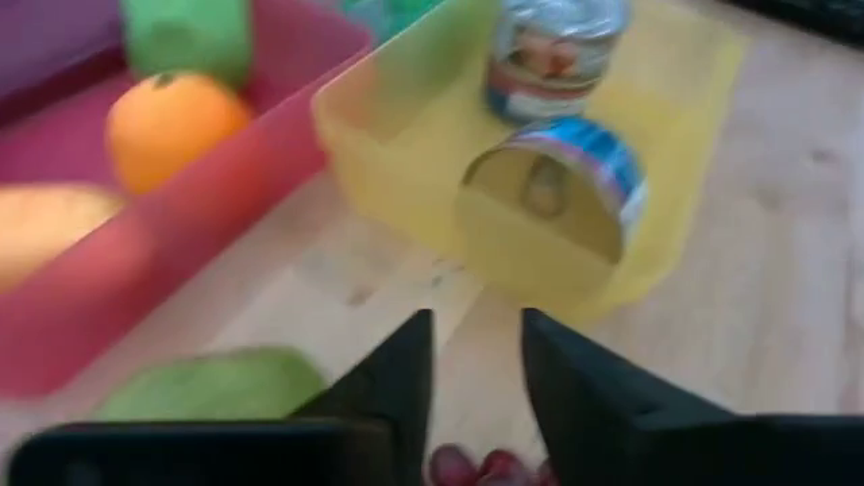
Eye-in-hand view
what sideways move puts the gripper in line with the green pear? No need to be exact.

Seen from the wrist camera, the green pear is offset from the fingertips by 9 centimetres to the left.

what sideways move puts the gripper in line with the orange fruit @ (178,114)? No need to be exact.

Seen from the wrist camera, the orange fruit @ (178,114) is offset from the fingertips by 13 centimetres to the left.

what sideways move puts the gripper in line with the pink bin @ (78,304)? No need to be exact.

Seen from the wrist camera, the pink bin is offset from the fingertips by 16 centimetres to the left.

Give the up/down error between the gripper's forward axis and the green pear, measured in the wrist camera view. No need to be exact.

In the wrist camera image, the vertical offset of the green pear from the gripper's pointing line is 6 centimetres down.

camera view, up or down, to get the fingers pointed at the orange fruit @ (178,114)

To point right at the orange fruit @ (178,114), the image-frame shift for the gripper is up.

Approach-axis distance from fingertips to the green pear, please. No need to be exact.

The gripper's remaining advance to be level with the green pear is 5 centimetres.

